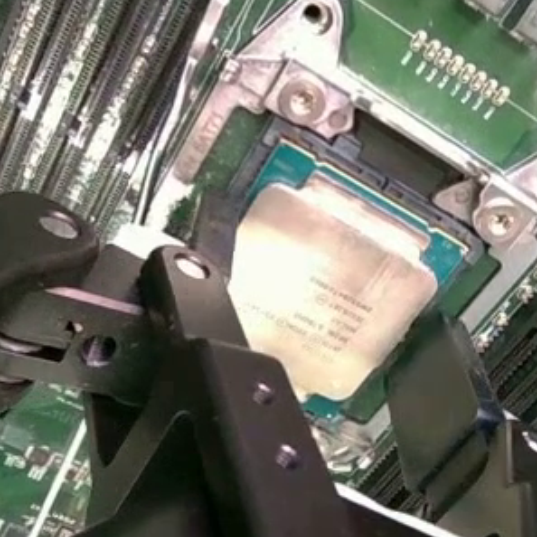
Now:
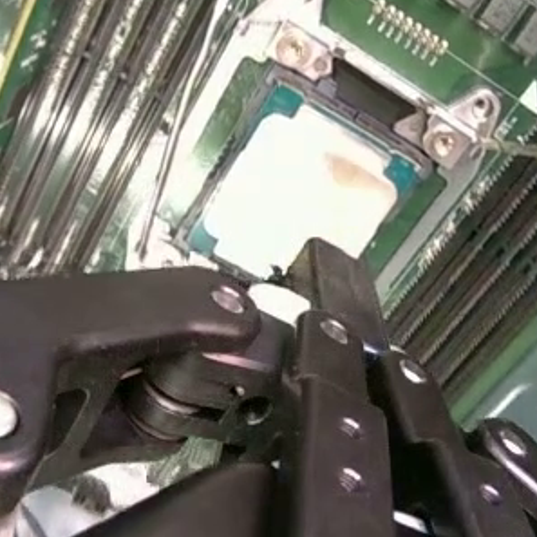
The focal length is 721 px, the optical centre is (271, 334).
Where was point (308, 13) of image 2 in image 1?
[321, 50]
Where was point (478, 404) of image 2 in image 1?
hidden
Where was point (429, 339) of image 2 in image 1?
hidden
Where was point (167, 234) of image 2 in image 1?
hidden
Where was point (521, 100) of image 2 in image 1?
out of view
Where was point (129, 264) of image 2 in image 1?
hidden
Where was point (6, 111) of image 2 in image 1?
out of view
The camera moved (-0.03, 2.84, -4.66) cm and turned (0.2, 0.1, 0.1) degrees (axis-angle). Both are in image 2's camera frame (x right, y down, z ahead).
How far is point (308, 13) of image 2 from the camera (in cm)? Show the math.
In image 1: (321, 50)
Lens distortion: small
Corrected for the turn = (321, 50) rotated by (-0.2, -0.1, -0.1) degrees = (319, 53)
Disparity in y = 53 - 13 = 40 px
Pixels from centre = 53 - 334 = -281 px
Depth = (focal length × move down - pixels from centre × move ahead) / disparity = (721 × 2.84 - (-281) × (-4.66)) / 40 = (2047.64 - 1309.46) / 40 = 738.18 / 40 = 18.5 cm
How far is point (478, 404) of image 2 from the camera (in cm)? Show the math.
In image 1: hidden, so can't triangulate
Estimated depth ≈ 24.0 cm
